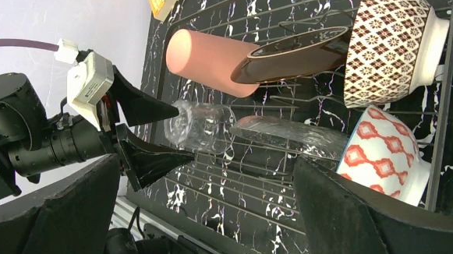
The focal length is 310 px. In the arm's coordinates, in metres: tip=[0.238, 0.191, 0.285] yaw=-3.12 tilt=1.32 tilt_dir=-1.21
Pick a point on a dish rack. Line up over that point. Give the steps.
Dish rack: at (253, 174)
Where the gripper would land: (413, 186)
Offset right in the picture ≈ -0.219 m
Offset up in the picture ≈ 0.035 m
Picture right, in the arm's axes = (cos(yaw), sin(yaw)) = (cos(-3.12), sin(-3.12)) = (-1.000, -0.022)
Picture up, in the arm's axes = (-sin(yaw), cos(yaw)) = (0.022, -1.000)
Move = offset right × picture right + offset up × picture up = -0.219 × (-1.000, -0.022) + 0.035 × (0.022, -1.000) = (0.220, -0.030) m
Goal = tip + move = (0.238, 0.191) + (0.220, -0.030) = (0.458, 0.161) m
Distance to move = √(0.220² + (-0.030)²) = 0.222 m
Lined up to begin with (within 0.02 m)? 0.222 ≥ 0.02, so no
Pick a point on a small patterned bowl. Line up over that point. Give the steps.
Small patterned bowl: at (398, 37)
Where the gripper would land: (413, 186)
Offset right in the picture ≈ 0.049 m, after correcting for the viewing angle (in raw pixels, the point is left of the landing spot)
Offset up in the picture ≈ 0.103 m
Picture right, in the arm's axes = (cos(yaw), sin(yaw)) = (cos(-3.12), sin(-3.12)) = (-1.000, -0.022)
Picture up, in the arm's axes = (-sin(yaw), cos(yaw)) = (0.022, -1.000)
Move = offset right × picture right + offset up × picture up = 0.049 × (-1.000, -0.022) + 0.103 × (0.022, -1.000) = (-0.047, -0.104) m
Goal = tip + move = (0.238, 0.191) + (-0.047, -0.104) = (0.191, 0.087) m
Distance to move = √((-0.047)² + (-0.104)²) = 0.114 m
Lined up to begin with (within 0.02 m)? 0.114 ≥ 0.02, so no
